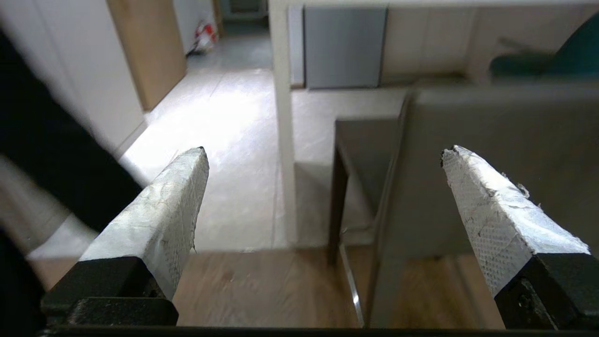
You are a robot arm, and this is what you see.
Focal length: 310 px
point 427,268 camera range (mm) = 1055
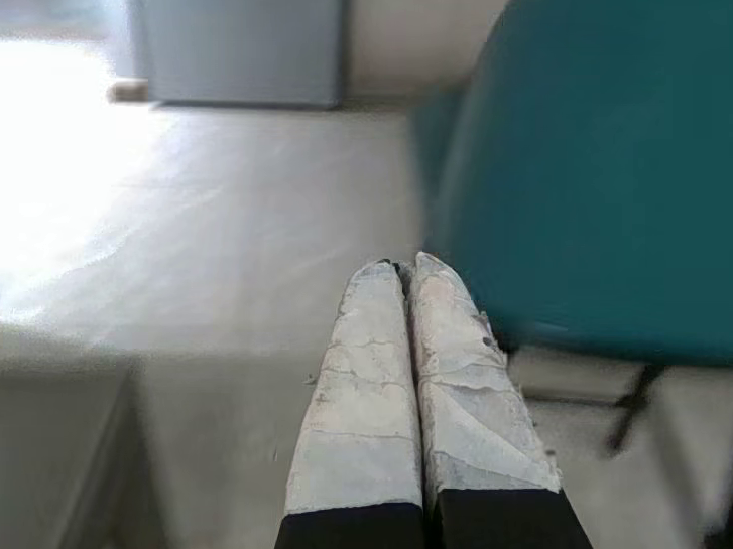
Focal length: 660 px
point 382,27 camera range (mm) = 2149
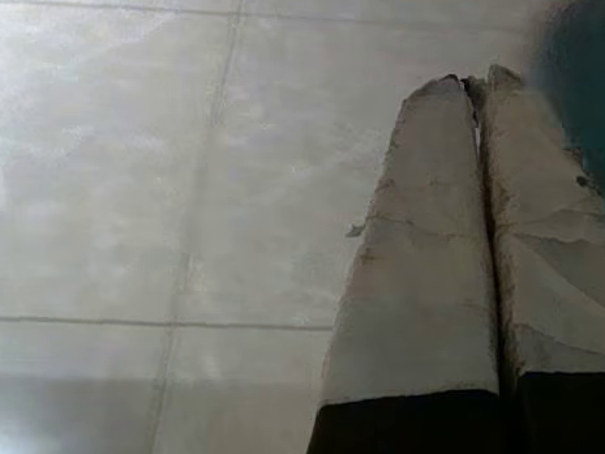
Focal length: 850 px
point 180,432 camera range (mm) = 847
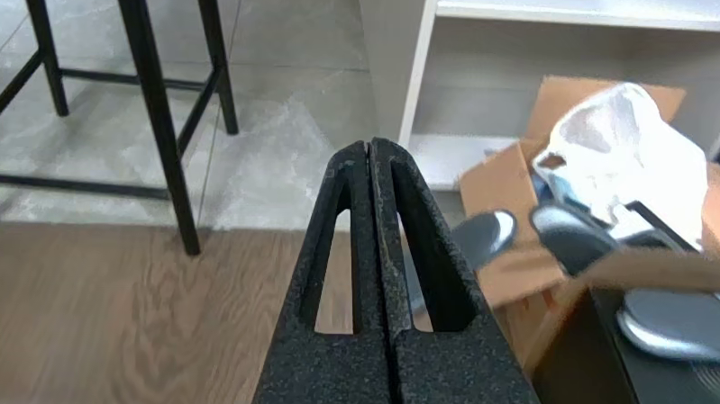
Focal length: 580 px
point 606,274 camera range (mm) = 732
